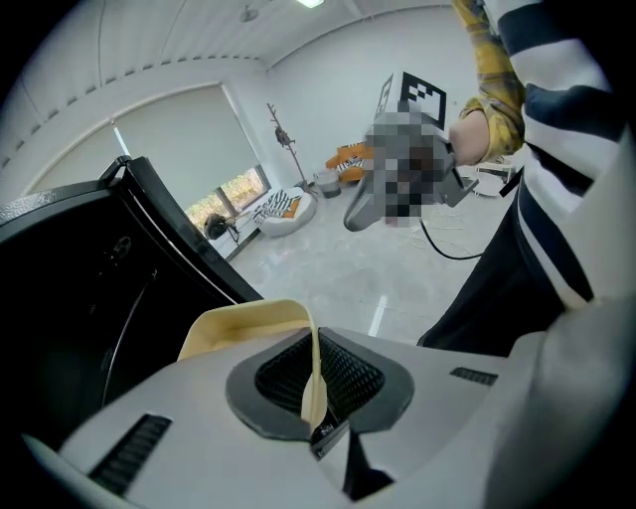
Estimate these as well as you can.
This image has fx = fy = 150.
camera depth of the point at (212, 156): 1.7 meters
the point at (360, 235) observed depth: 1.5 meters
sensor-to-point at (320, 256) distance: 1.4 meters
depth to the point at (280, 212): 2.0 meters
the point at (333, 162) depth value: 2.5 meters
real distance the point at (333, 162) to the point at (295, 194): 1.0 meters
